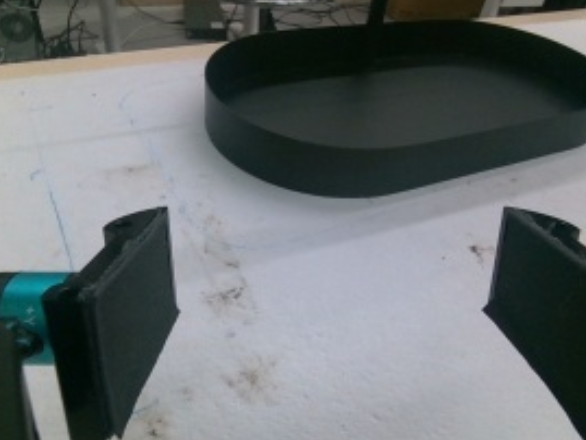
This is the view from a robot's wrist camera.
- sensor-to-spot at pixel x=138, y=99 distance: 306mm
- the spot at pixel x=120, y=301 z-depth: 79mm
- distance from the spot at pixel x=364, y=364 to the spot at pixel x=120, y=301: 114mm
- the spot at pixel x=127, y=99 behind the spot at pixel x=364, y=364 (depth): 133mm
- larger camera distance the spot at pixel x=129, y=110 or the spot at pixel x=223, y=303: The spot at pixel x=129, y=110
